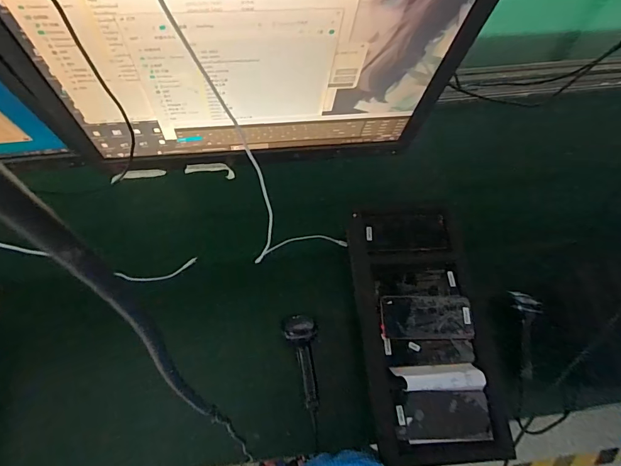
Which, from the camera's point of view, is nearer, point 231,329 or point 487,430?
point 487,430

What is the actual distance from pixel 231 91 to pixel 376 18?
0.461ft

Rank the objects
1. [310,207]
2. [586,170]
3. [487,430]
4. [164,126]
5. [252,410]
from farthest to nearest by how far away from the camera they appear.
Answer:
[310,207], [252,410], [586,170], [487,430], [164,126]

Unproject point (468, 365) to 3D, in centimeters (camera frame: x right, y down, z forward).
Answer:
(27.5, 23.1, 71.5)

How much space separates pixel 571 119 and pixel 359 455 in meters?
0.693

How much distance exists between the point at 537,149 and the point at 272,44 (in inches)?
27.07

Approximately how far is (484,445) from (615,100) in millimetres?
603

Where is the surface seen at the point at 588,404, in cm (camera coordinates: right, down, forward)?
(48.0, 29.5, 72.0)

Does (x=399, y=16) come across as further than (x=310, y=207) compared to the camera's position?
No

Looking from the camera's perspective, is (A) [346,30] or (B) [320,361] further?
(B) [320,361]

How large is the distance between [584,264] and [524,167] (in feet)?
0.719

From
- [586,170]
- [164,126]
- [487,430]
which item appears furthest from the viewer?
[586,170]

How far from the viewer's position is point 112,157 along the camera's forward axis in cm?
43.4

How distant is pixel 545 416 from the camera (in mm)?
747

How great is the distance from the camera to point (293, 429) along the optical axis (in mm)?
840

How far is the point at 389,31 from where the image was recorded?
32.2cm

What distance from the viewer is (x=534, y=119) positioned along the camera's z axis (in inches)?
31.29

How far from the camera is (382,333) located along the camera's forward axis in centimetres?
72.8

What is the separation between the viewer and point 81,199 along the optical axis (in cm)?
74.9

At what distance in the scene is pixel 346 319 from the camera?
85.0cm

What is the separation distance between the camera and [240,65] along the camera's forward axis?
0.336 meters

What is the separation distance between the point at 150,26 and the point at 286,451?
2.681 ft

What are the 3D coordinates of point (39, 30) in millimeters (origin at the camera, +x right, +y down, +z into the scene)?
(-195, -145, 273)
